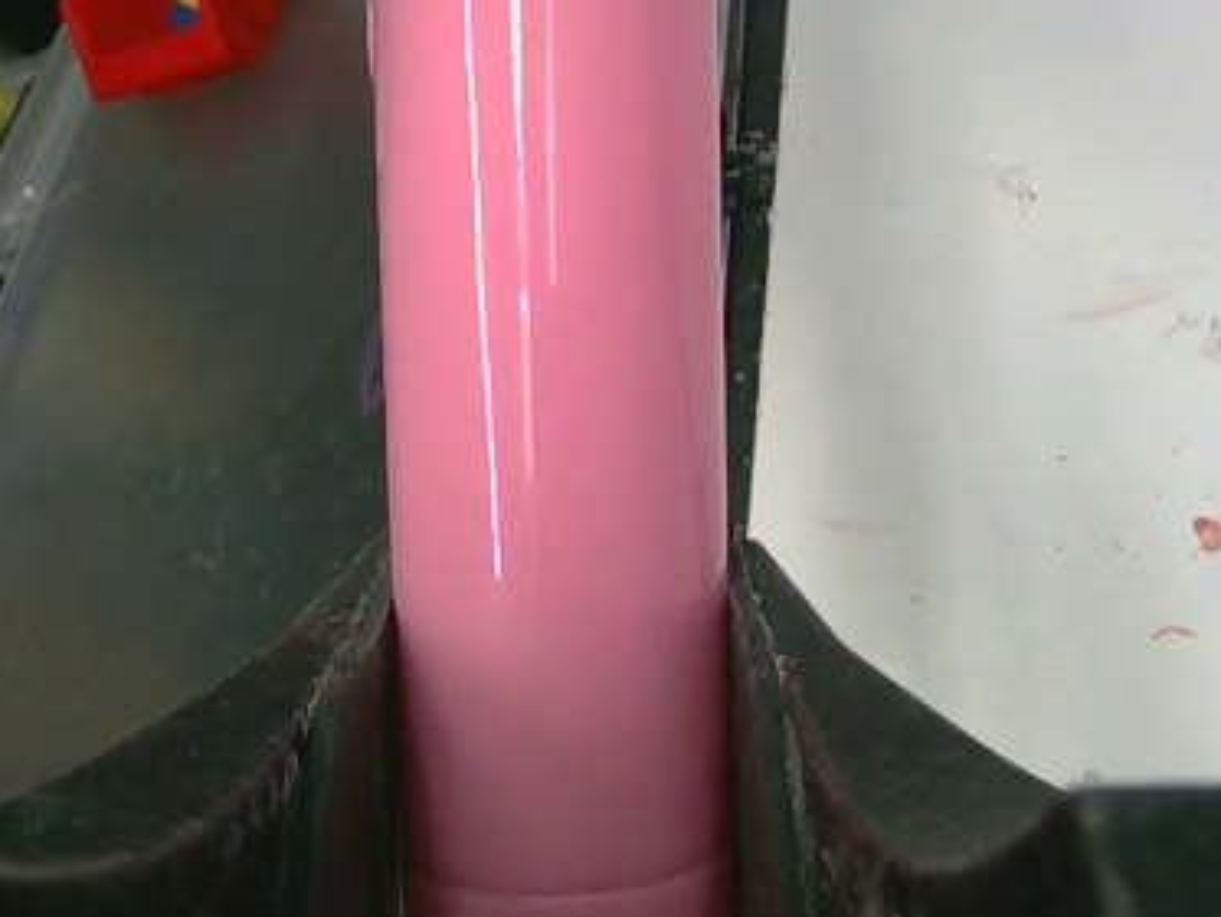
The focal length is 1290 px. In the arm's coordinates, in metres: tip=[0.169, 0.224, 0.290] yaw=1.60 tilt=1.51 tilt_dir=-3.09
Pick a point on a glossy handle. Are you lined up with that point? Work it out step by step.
Glossy handle: at (561, 260)
Where the gripper would land if it went straight down: (578, 566)
Offset right in the image ≈ 0.020 m
Offset up in the image ≈ 0.004 m
Image right, in the arm's axes = (cos(yaw), sin(yaw)) = (cos(1.60), sin(1.60)) = (-0.029, 1.000)
Image up, in the arm's axes = (-sin(yaw), cos(yaw)) = (-1.000, -0.029)
Move = offset right × image right + offset up × image up = 0.020 × (-0.029, 1.000) + 0.004 × (-1.000, -0.029) = (-0.005, 0.020) m
New position = tip + move = (0.169, 0.224) + (-0.005, 0.020) = (0.164, 0.244) m
Length of the move = √((-0.005)² + 0.020²) = 0.021 m
Lined up (within 0.02 m)? 0.021 ≥ 0.02, so no
